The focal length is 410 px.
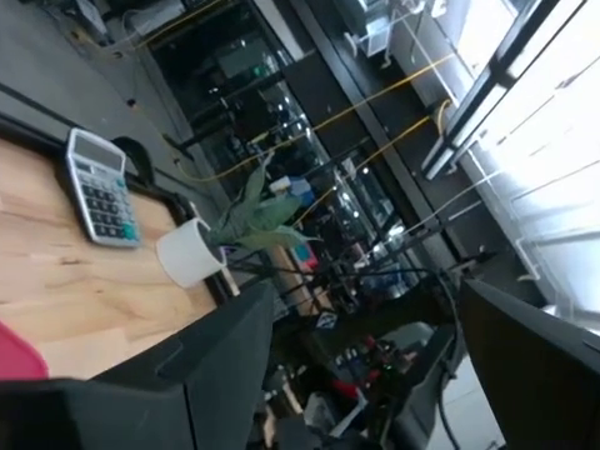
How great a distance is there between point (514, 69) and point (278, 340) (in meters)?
2.386

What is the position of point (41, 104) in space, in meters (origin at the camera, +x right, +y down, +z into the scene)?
(-1.610, -0.754, 2.627)

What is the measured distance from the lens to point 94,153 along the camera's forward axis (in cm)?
55.6

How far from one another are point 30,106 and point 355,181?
3123mm

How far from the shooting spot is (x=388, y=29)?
4.543m

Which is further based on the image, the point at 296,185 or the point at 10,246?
the point at 296,185

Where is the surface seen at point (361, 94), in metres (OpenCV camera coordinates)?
(0.729, -1.529, 4.715)

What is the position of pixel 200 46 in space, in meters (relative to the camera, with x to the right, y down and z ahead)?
(-1.202, -2.169, 5.019)

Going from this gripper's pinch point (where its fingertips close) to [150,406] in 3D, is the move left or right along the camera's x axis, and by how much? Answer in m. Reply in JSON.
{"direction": "left", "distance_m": 0.035}

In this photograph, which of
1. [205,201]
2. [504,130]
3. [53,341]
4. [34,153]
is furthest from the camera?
[205,201]

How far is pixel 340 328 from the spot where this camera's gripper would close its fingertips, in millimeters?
631

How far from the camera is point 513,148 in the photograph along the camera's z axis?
3.765 meters

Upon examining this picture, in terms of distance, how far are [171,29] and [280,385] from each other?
206.81 inches

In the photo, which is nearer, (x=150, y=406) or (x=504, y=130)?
(x=150, y=406)

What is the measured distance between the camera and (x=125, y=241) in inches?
22.04

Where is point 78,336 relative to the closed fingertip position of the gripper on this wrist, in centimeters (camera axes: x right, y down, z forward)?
(-22.7, 8.6, 28.5)

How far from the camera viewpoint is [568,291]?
4.129m

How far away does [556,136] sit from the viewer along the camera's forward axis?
3203 millimetres

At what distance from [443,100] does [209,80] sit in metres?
2.778

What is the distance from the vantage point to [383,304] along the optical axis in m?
0.681

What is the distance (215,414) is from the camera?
6.9 centimetres

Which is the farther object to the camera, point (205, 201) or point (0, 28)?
point (205, 201)

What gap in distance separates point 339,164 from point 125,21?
281.5cm

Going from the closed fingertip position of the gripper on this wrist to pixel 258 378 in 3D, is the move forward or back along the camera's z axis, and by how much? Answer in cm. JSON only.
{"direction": "back", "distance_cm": 1.7}

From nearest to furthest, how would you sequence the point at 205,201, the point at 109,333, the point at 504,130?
the point at 109,333 → the point at 504,130 → the point at 205,201

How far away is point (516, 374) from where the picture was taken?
0.076m

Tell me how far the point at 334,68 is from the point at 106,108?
8.226 feet
